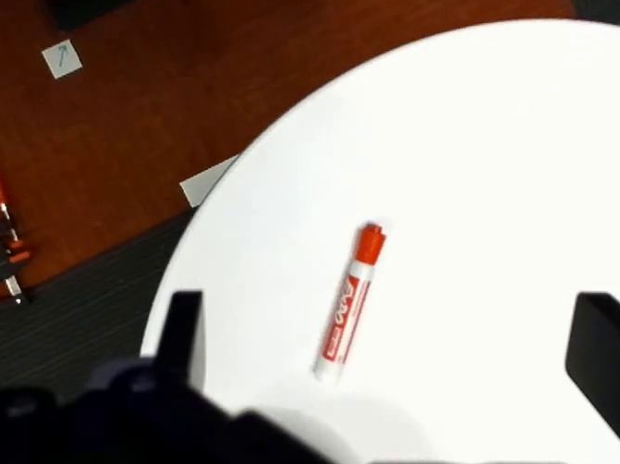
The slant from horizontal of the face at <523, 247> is 0°.
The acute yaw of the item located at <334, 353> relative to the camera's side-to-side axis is 73°.
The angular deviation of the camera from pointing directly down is 14°.
